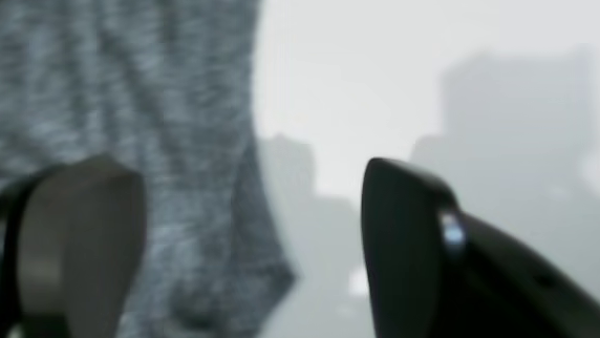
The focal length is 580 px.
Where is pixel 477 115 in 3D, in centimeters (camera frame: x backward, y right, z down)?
(-20.9, 6.0, -1.7)

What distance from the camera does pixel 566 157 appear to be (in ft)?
0.674

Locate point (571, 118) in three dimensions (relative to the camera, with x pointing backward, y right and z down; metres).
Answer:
(-0.208, 0.090, -0.016)

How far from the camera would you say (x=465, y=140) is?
0.208m

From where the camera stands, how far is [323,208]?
0.205 meters

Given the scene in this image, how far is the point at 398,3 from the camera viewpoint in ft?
0.704

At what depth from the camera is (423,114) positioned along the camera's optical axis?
209mm

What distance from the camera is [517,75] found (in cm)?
21.0

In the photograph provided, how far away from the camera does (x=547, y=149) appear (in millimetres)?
206

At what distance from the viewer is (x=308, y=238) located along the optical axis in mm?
204

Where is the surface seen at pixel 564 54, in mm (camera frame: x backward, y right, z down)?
(-211, 88, -38)

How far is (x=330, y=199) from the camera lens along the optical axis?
205 millimetres
